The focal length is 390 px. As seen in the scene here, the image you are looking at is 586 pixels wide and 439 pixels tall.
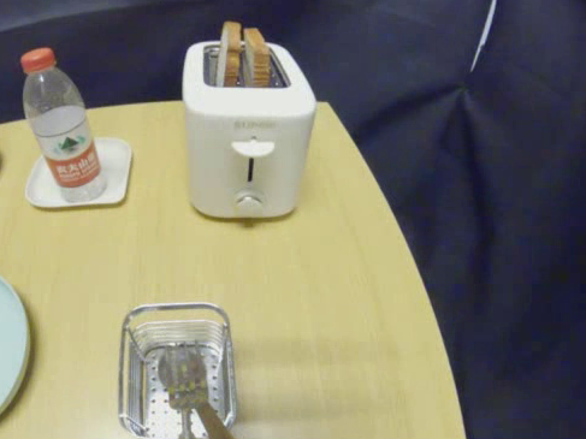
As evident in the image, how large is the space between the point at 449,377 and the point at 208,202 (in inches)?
13.08

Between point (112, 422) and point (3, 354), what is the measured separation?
0.14 m

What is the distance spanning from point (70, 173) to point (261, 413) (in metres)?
0.36

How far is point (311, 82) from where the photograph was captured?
76.0 cm

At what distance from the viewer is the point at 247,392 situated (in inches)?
11.98

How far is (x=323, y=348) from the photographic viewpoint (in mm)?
350

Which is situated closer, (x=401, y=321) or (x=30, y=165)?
(x=401, y=321)

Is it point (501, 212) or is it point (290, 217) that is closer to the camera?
point (290, 217)

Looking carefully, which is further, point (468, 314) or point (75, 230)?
point (468, 314)

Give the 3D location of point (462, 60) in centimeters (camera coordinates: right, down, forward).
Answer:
(38.9, -41.4, 71.0)

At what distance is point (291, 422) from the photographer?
0.29m

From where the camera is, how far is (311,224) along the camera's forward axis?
0.46 metres

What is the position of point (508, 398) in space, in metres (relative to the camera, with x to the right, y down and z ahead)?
(0.491, 0.380, 0.647)

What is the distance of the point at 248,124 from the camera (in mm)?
333

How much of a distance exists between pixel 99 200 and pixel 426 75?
2.331ft

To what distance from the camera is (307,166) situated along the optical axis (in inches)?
21.38

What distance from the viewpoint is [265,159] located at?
36.6 cm

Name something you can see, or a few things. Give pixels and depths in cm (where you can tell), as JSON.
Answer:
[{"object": "white toaster", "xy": [248, 131], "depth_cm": 33.7}, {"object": "wire cutlery holder", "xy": [141, 390]}, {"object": "water bottle", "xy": [61, 128]}]
